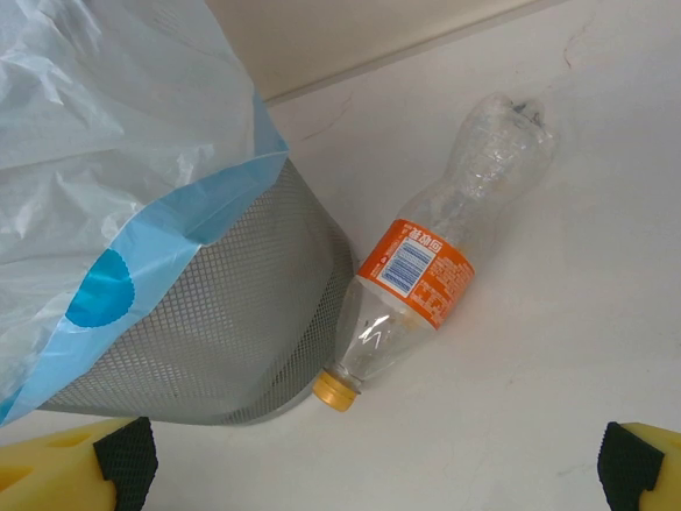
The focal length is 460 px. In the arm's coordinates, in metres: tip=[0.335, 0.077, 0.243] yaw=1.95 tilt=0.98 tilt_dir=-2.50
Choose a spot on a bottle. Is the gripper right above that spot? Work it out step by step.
Bottle: at (410, 282)
Going straight down, the gripper lands at: (508, 486)
Error right in the picture ≈ -0.039 m
Error up in the picture ≈ 0.118 m
Picture right, in the arm's axes = (cos(yaw), sin(yaw)) = (cos(1.95), sin(1.95)) = (-0.370, 0.929)
Picture up, in the arm's axes = (-sin(yaw), cos(yaw)) = (-0.929, -0.370)
Move = error right × picture right + error up × picture up = -0.039 × (-0.370, 0.929) + 0.118 × (-0.929, -0.370) = (-0.095, -0.080) m
New position = tip + move = (0.335, 0.077) + (-0.095, -0.080) = (0.240, -0.003) m
Length of the move = √((-0.095)² + (-0.080)²) = 0.124 m
Lined up (within 0.02 m)? 0.124 ≥ 0.02, so no
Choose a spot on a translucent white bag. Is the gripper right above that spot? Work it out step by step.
Translucent white bag: at (133, 113)
Going straight down, the gripper lands at: (508, 486)
Error right in the picture ≈ -0.076 m
Error up in the picture ≈ 0.101 m
Picture right, in the arm's axes = (cos(yaw), sin(yaw)) = (cos(1.95), sin(1.95)) = (-0.370, 0.929)
Picture up, in the arm's axes = (-sin(yaw), cos(yaw)) = (-0.929, -0.370)
Move = error right × picture right + error up × picture up = -0.076 × (-0.370, 0.929) + 0.101 × (-0.929, -0.370) = (-0.066, -0.108) m
New position = tip + move = (0.335, 0.077) + (-0.066, -0.108) = (0.269, -0.031) m
Length of the move = √((-0.066)² + (-0.108)²) = 0.127 m
Lined up (within 0.02 m)? 0.127 ≥ 0.02, so no
